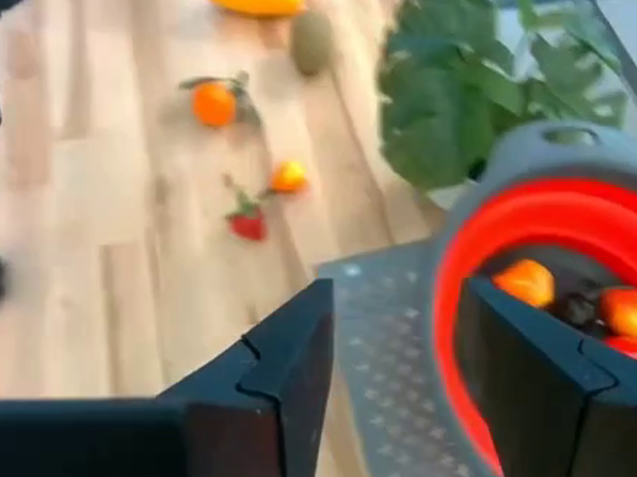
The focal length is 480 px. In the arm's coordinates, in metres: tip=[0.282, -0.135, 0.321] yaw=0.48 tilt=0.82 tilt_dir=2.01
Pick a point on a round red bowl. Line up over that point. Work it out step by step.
Round red bowl: at (583, 215)
Where the gripper would land: (365, 399)
Offset right in the image ≈ 0.135 m
Offset up in the image ≈ 0.103 m
Image right, in the arm's axes = (cos(yaw), sin(yaw)) = (cos(0.48), sin(0.48)) = (0.887, 0.462)
Image up, in the arm's axes = (-sin(yaw), cos(yaw)) = (-0.462, 0.887)
Move = offset right × image right + offset up × image up = 0.135 × (0.887, 0.462) + 0.103 × (-0.462, 0.887) = (0.072, 0.154) m
Target = tip + move = (0.282, -0.135) + (0.072, 0.154) = (0.354, 0.019) m
Distance to move = √(0.072² + 0.154²) = 0.170 m
Already lined up (within 0.02 m)? 0.170 ≥ 0.02, so no
